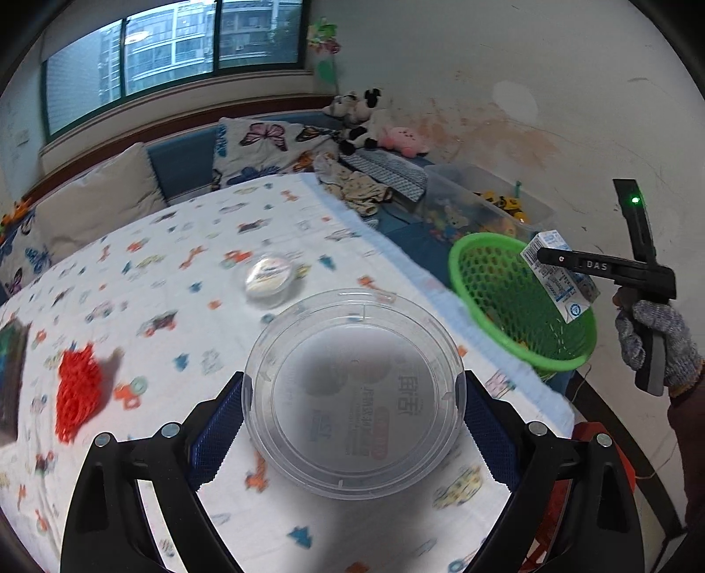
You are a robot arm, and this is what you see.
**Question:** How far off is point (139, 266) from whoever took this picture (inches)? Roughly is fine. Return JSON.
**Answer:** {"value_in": 12}

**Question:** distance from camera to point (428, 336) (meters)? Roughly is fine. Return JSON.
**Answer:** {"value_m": 0.13}

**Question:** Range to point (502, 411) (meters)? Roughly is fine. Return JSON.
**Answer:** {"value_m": 0.08}

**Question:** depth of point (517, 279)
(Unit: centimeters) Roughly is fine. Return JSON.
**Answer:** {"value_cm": 44}

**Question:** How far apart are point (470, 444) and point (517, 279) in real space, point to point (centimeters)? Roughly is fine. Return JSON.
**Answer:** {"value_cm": 37}

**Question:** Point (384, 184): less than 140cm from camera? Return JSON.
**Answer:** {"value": true}

